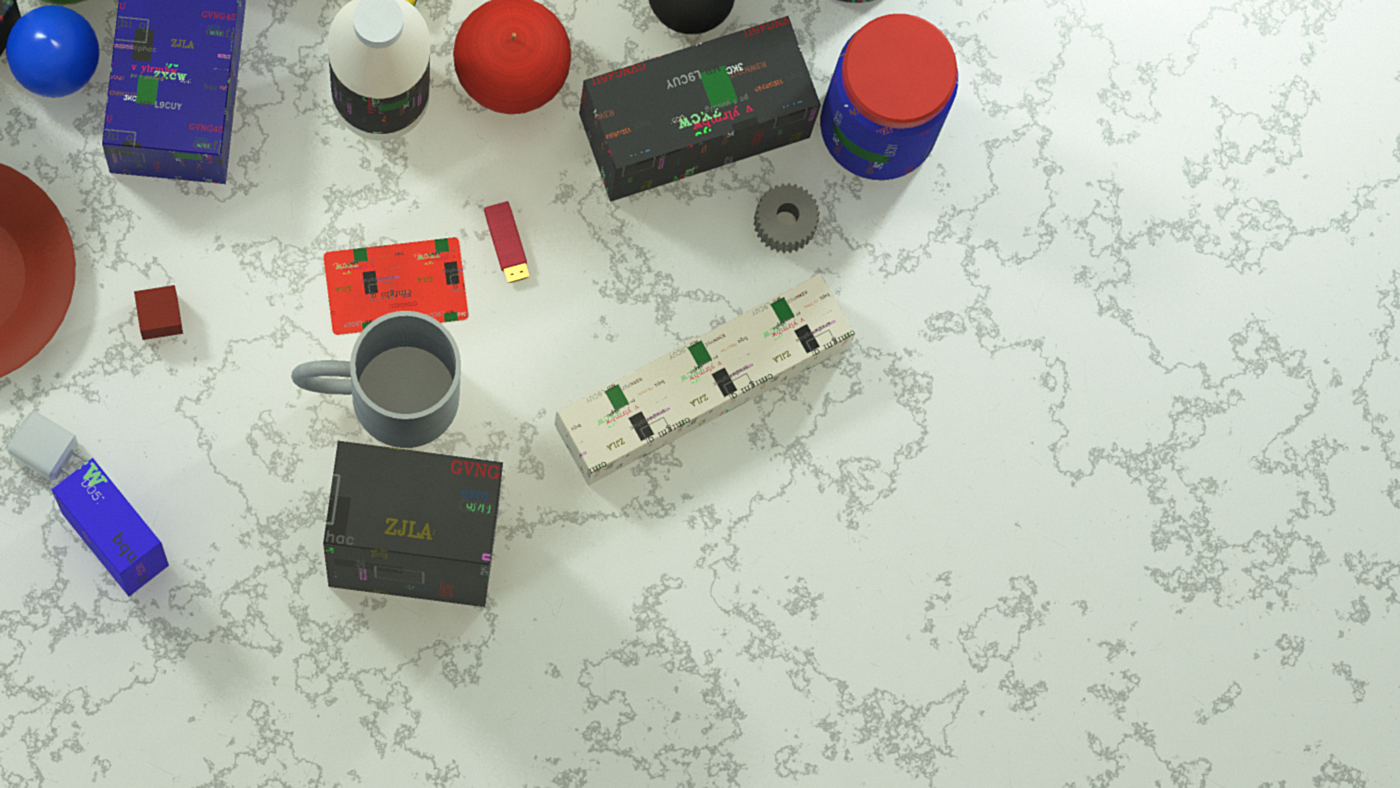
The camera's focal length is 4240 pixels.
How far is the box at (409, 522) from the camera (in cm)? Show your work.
Actual size ≈ 9.9 cm
Opposite edges: (327, 512), (494, 534)
Size in the image = sqrt((494 - 327)^2 + (534 - 512)^2) = 168 px
Depth = focal length * actual size / size in the image = 4240 * 9.9 / 168 = 249.9 cm
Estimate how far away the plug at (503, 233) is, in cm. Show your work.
Actual size ≈ 5.0 cm
Opposite edges: (495, 204), (518, 280)
Size in the image = sqrt((518 - 495)^2 + (280 - 204)^2) = 79 px
Depth = focal length * actual size / size in the image = 4240 * 5.0 / 79 = 268.4 cm
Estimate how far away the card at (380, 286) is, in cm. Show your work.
Actual size ≈ 8.5 cm
Opposite edges: (328, 293), (463, 277)
Size in the image = sqrt((463 - 328)^2 + (293 - 277)^2) = 136 px
Depth = focal length * actual size / size in the image = 4240 * 8.5 / 136 = 265.0 cm
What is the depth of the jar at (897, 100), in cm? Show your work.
Actual size ≈ 7.3 cm
Opposite edges: (833, 74), (945, 119)
Size in the image = sqrt((945 - 833)^2 + (119 - 74)^2) = 121 px
Depth = focal length * actual size / size in the image = 4240 * 7.3 / 121 = 255.8 cm
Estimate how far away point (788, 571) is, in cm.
264.3
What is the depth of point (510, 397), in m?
2.654
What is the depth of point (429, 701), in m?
2.611
